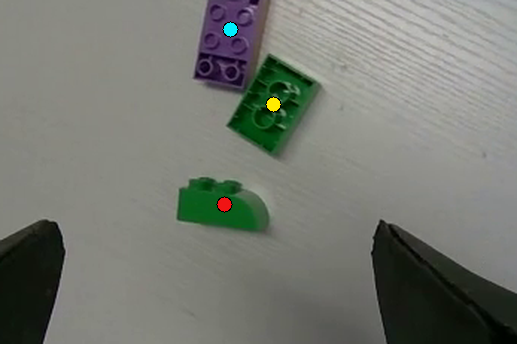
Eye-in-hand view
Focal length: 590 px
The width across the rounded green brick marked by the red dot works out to 1.0 in.
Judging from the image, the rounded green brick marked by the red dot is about 2.1 in long.
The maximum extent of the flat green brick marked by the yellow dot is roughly 1.9 in.
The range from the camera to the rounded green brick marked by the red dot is 12.9 in.
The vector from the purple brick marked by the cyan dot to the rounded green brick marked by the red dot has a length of 3.9 in.
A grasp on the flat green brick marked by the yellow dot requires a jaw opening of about 1.3 in.
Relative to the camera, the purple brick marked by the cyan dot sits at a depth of 13.0 in.
